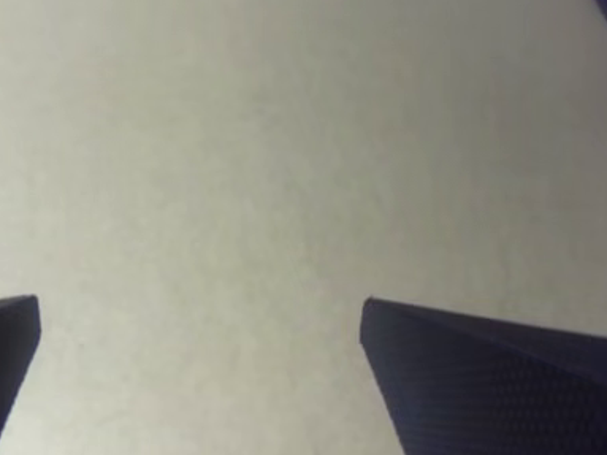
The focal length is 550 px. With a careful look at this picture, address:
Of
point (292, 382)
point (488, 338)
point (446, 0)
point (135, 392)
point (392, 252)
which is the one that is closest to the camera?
point (488, 338)

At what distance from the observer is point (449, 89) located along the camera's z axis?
0.419 metres

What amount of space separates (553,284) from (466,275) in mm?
107

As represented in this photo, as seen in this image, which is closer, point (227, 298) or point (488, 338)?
point (488, 338)

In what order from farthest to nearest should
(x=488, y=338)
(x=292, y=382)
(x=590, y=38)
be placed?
(x=590, y=38) > (x=292, y=382) > (x=488, y=338)

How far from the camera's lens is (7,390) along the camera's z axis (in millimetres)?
88

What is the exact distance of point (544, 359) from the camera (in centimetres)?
6.4

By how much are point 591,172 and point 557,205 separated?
0.281 feet

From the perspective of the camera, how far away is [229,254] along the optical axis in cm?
30.2

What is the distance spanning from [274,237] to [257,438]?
0.379 feet

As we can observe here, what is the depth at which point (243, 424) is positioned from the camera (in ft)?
0.933

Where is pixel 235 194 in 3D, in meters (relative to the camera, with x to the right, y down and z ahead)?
(-0.039, -0.019, 0.312)

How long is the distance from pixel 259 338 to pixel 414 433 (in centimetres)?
20.9

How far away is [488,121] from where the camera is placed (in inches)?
17.07

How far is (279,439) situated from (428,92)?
271 mm

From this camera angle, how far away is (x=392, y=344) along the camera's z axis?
105 mm

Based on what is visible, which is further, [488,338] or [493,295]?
[493,295]

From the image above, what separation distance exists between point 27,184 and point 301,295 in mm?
166

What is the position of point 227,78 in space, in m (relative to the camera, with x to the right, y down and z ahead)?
(-0.046, -0.092, 0.328)

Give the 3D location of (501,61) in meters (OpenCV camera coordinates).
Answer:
(0.188, -0.146, 0.466)

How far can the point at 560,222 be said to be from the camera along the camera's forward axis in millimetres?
450

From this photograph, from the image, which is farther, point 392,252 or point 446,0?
point 446,0

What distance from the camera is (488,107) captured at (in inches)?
17.26
